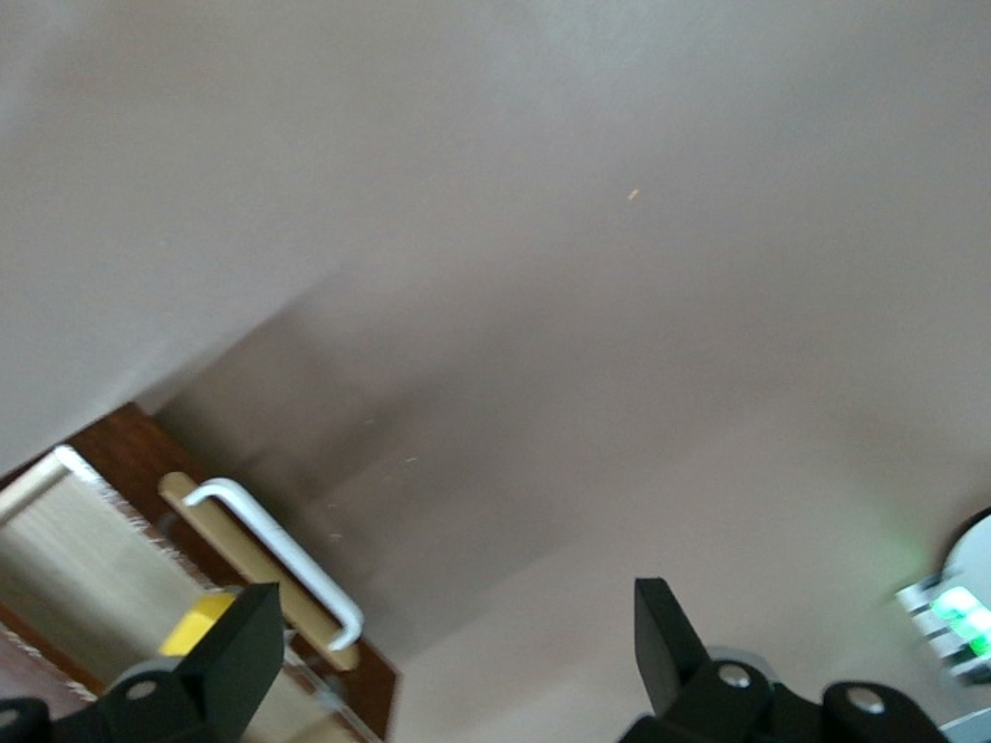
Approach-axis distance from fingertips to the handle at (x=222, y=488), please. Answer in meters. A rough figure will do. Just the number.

0.26

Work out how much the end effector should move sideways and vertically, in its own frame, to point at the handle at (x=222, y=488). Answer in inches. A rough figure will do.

left: 7, down: 2

